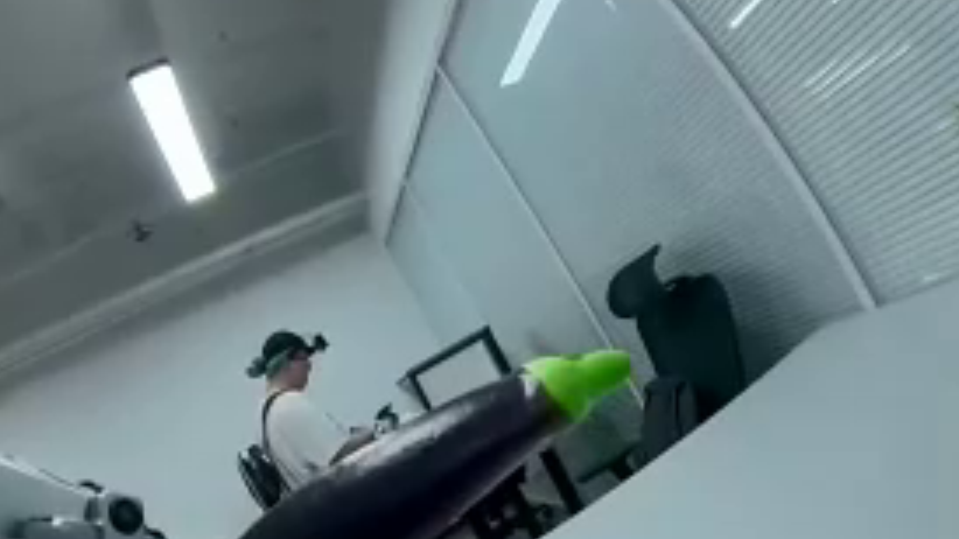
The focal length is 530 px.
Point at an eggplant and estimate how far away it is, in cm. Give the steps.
Pixel: (421, 477)
Opposite edges: (412, 424), (462, 512)
Span in pixels = √((462 - 412)² + (512 - 424)²) = 101 px
Physical span ≈ 3.1 cm
Distance = focal length × physical span / span in pixels = 530 × 3.1 / 101 = 16.3 cm
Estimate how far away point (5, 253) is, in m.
4.125
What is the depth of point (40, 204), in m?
3.860
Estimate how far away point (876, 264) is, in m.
1.017
